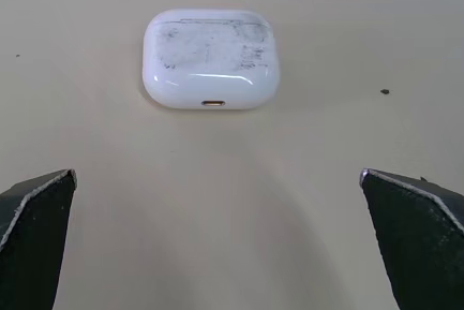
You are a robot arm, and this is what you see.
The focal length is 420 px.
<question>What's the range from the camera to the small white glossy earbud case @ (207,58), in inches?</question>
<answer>Roughly 5.8 inches.</answer>
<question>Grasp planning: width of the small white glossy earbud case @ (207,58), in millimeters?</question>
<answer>Roughly 47 millimeters.</answer>
